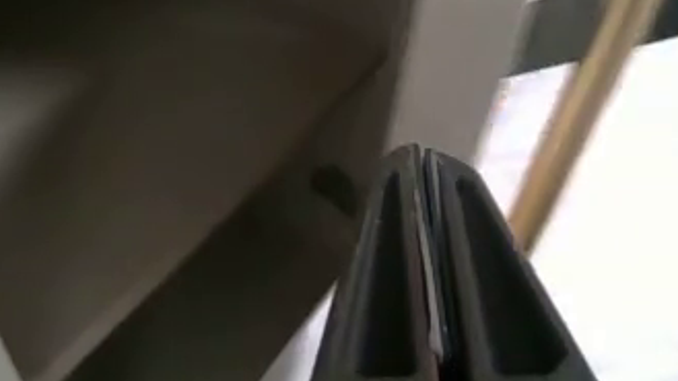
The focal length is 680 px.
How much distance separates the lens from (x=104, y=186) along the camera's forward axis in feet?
1.38

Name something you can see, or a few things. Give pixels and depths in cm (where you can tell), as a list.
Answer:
- open door [460,13]
- shelf [128,136]: 45.2 cm

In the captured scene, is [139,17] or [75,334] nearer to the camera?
[75,334]

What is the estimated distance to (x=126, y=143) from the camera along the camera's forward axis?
0.45 meters

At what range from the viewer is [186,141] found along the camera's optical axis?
1.494 ft

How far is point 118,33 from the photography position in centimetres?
52.6

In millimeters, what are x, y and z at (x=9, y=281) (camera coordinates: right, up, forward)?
(-173, -48, 363)

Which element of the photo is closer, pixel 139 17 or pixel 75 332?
pixel 75 332

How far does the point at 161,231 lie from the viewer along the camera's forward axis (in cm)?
40.1

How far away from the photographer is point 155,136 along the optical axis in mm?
455

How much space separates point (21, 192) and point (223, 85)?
15.9 centimetres

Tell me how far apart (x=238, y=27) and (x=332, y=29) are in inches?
3.00

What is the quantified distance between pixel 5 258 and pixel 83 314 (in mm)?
58

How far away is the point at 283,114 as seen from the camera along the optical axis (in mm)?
487

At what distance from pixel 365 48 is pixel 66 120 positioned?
0.757ft

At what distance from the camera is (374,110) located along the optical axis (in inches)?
22.61

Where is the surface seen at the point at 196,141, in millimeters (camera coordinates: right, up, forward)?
(-94, 33, 456)
